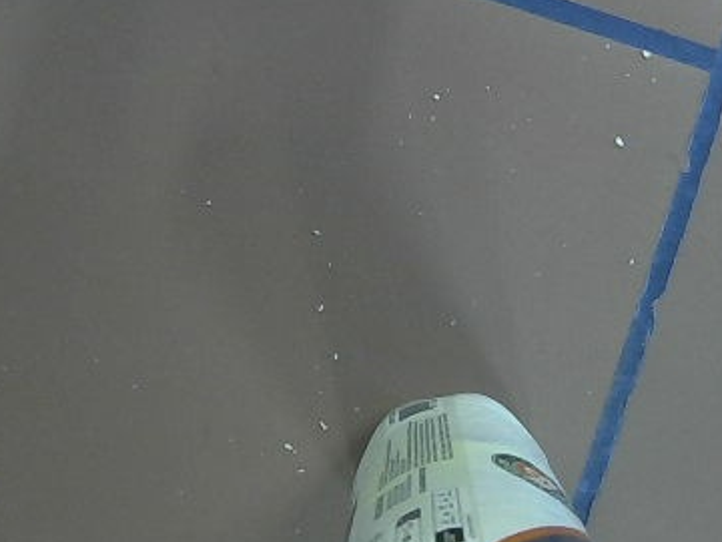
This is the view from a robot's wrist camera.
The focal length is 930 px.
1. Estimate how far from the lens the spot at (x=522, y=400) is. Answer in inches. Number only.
15.2
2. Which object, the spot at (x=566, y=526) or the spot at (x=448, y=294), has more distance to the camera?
spot at (x=448, y=294)
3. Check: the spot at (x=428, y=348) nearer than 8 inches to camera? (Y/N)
N
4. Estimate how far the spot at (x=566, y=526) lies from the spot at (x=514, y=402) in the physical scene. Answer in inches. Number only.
6.0
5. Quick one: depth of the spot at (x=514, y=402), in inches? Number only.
15.3
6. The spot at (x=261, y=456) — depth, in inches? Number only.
15.6
